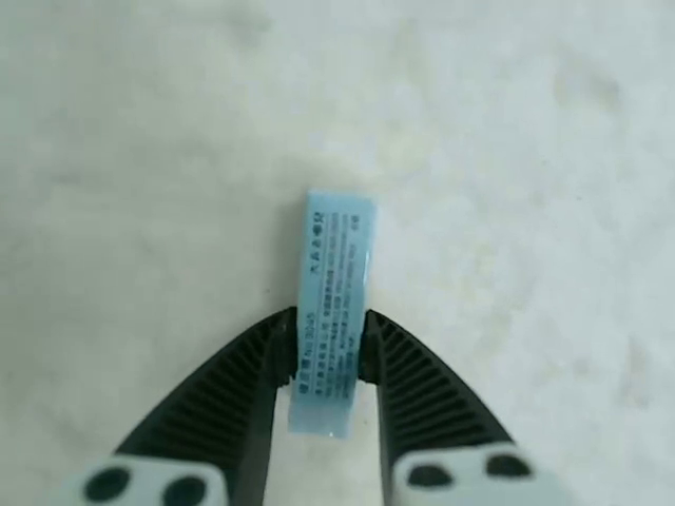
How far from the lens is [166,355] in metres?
0.140

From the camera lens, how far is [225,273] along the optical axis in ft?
0.444

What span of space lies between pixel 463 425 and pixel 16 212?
13.0cm

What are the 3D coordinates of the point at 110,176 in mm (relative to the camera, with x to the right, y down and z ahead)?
(-66, -21, 131)

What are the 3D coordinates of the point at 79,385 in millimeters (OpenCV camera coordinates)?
(-80, 39, 142)

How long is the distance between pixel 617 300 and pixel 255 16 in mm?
126

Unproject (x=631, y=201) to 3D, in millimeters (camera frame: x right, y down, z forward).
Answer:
(77, -14, 130)

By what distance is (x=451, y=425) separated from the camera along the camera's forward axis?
0.087 metres

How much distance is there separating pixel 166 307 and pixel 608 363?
0.129 meters

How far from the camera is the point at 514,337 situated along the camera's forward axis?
13.7 cm

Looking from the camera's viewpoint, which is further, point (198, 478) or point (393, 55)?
point (393, 55)

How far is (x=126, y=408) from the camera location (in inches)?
5.61

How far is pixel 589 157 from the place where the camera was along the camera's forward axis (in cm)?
12.9

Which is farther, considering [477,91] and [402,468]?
[477,91]

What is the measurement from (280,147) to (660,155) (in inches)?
4.04

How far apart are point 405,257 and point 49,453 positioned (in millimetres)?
124

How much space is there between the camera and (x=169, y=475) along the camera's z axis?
0.232 feet

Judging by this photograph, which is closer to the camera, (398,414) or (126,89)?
(398,414)

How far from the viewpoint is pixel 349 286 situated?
0.122 meters

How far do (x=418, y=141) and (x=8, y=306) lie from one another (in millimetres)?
126

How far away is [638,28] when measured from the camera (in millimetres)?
122
